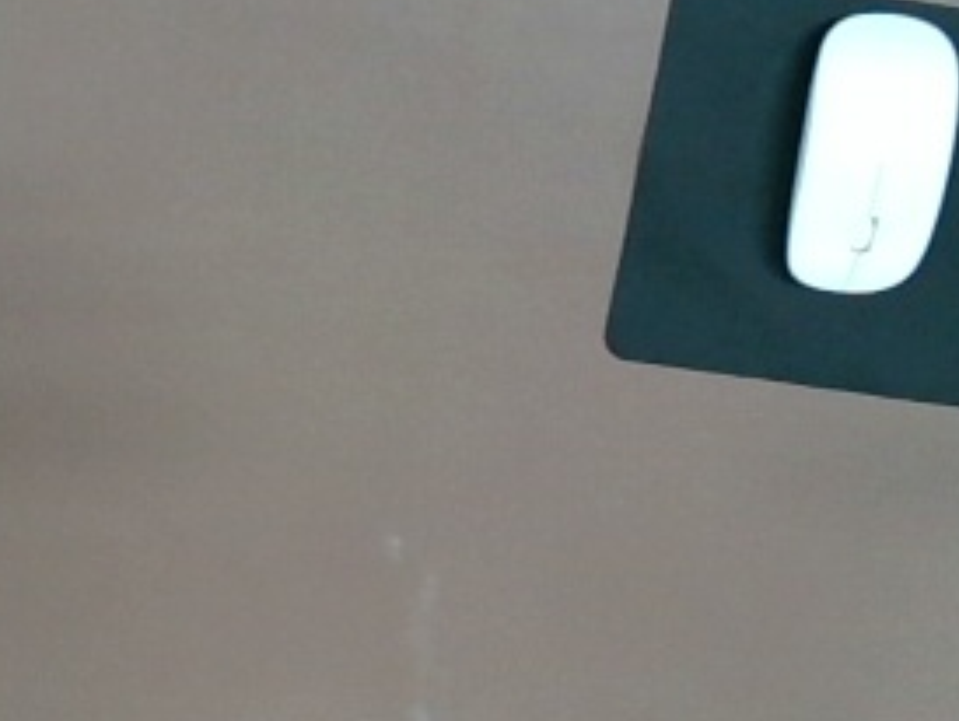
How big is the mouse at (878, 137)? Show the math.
Actual size ≈ 11.1 cm
Opposite edges: (855, 292), (897, 16)
Size in the image = sqrt((897 - 855)^2 + (292 - 16)^2) = 279 px
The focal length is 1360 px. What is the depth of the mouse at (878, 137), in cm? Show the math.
Depth = focal length * actual size / size in the image = 1360 * 11.1 / 279 = 54.1 cm
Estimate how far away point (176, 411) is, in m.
0.58
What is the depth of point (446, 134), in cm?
55.3
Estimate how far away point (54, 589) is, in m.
0.60
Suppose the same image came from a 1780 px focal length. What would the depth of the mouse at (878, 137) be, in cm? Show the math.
Depth = focal length * actual size / size in the image = 1780 * 11.1 / 279 = 70.8 cm
